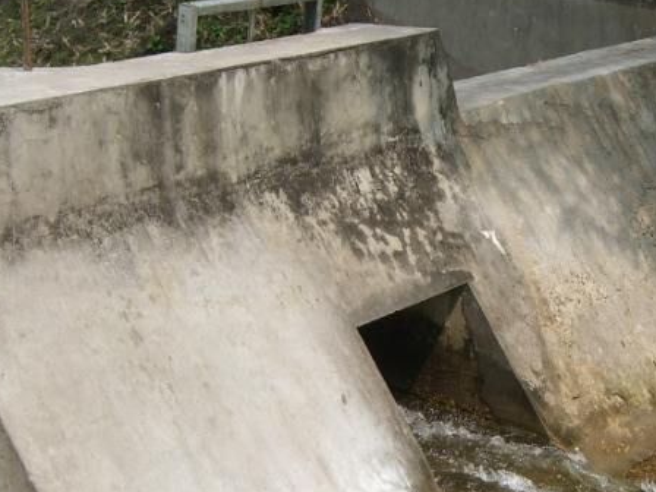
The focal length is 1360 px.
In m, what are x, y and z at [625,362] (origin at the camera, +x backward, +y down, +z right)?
(-5.59, 0.49, 1.24)

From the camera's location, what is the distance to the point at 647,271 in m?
6.00

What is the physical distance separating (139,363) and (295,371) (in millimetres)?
567

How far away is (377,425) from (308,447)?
328mm

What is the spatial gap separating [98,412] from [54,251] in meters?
0.52

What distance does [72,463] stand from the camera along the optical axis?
378 cm

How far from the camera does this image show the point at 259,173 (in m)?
4.84

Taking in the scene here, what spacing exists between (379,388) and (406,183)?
1020mm

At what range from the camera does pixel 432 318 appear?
5.46 m

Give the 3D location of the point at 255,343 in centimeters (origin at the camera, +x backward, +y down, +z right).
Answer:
(-442, 31, -23)

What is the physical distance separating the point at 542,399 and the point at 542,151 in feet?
4.30

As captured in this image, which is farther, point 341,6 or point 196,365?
point 341,6

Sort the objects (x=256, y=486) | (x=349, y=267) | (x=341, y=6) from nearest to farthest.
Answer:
1. (x=256, y=486)
2. (x=349, y=267)
3. (x=341, y=6)

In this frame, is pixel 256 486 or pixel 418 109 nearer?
pixel 256 486

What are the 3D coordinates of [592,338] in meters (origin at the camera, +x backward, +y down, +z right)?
(-5.55, 0.38, 1.09)

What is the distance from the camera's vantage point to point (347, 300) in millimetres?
4824

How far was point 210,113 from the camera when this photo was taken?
15.2ft

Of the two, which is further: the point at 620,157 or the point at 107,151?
the point at 620,157

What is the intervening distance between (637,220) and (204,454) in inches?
113

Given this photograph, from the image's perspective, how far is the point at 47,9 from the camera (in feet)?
36.1

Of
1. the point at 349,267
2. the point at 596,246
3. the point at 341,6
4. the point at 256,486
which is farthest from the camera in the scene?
the point at 341,6

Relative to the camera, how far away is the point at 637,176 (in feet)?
20.9

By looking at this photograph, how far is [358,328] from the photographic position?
5.01 metres
